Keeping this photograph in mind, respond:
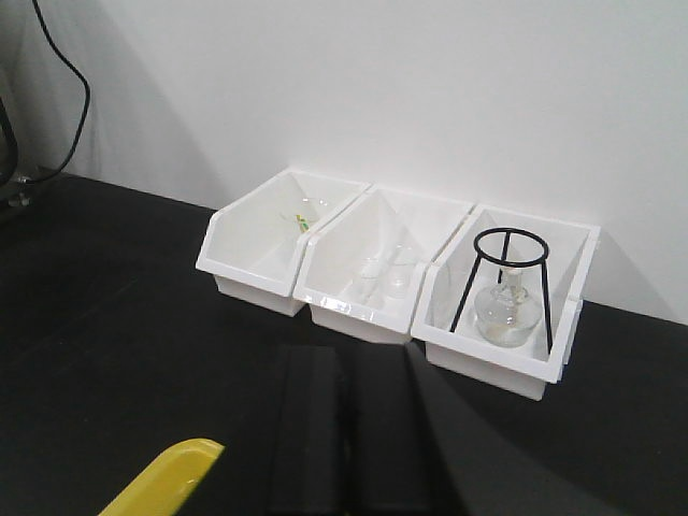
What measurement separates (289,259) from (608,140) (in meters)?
0.467

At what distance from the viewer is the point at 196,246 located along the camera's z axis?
0.885 meters

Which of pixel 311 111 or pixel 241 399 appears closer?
pixel 241 399

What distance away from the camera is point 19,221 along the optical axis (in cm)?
99.1

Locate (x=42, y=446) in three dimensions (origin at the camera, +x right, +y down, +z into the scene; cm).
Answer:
(-31.0, 21.2, 54.8)

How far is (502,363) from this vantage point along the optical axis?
21.40 inches

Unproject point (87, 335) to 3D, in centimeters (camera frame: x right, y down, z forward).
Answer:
(-33.5, 12.5, 69.6)

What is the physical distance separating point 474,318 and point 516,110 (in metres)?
0.260

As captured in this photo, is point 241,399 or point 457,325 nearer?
point 241,399

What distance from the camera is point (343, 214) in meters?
0.725

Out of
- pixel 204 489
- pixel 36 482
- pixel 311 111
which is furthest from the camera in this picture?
pixel 311 111

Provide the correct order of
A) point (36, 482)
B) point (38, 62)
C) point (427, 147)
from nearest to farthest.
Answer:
point (36, 482) < point (427, 147) < point (38, 62)

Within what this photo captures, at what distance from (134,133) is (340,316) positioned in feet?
2.004

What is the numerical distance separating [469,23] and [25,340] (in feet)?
2.251

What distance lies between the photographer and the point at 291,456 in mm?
77

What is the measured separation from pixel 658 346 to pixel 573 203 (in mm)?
197

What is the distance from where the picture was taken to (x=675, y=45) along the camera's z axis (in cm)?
54.5

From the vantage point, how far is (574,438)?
531mm

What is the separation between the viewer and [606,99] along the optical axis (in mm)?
599

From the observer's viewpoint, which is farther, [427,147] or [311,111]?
[311,111]

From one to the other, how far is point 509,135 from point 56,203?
86.6cm

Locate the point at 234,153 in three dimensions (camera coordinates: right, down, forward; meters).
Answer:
(-0.189, -0.151, 0.914)

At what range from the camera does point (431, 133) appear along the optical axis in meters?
0.721
